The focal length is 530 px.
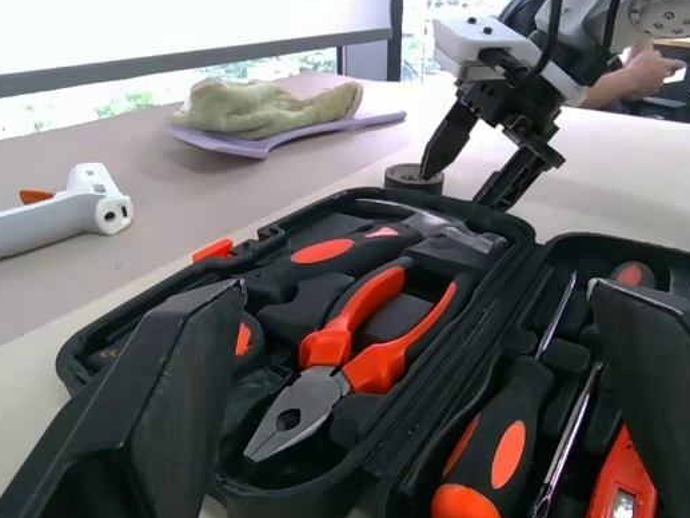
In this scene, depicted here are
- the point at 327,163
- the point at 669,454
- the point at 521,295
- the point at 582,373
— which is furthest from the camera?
the point at 327,163

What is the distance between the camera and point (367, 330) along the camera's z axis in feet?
0.776

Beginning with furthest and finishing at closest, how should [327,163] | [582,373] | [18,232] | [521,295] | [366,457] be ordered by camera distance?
1. [327,163]
2. [18,232]
3. [521,295]
4. [582,373]
5. [366,457]

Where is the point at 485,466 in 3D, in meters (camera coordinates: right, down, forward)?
(0.044, 0.066, 0.164)

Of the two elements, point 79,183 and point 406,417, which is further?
point 79,183

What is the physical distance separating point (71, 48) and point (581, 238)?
0.753 m

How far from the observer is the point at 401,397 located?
0.188 m

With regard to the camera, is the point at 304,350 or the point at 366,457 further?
the point at 304,350

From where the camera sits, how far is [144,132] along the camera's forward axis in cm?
59.5

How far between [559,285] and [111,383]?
250 mm

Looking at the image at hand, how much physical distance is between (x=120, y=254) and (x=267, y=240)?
12.0 cm

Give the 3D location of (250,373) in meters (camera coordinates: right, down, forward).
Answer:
(-0.037, 0.045, 0.210)

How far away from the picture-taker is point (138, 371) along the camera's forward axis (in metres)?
0.067

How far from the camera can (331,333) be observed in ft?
0.724

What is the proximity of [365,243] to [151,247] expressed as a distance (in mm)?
158

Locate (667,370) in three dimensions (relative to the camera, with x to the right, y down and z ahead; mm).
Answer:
(47, 16, 74)

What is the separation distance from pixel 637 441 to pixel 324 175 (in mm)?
414

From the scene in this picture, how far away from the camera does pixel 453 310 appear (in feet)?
0.781

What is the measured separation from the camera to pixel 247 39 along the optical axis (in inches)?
40.43

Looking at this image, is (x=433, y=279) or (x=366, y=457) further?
(x=433, y=279)

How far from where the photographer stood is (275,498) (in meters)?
0.157

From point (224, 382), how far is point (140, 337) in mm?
22

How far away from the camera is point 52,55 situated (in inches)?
29.52
